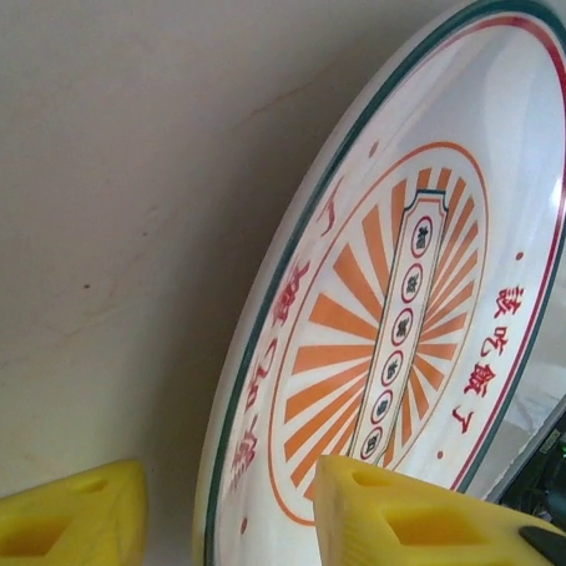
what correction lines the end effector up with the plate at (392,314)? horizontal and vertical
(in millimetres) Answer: right 49 / up 5
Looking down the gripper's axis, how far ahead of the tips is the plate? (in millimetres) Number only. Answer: 59
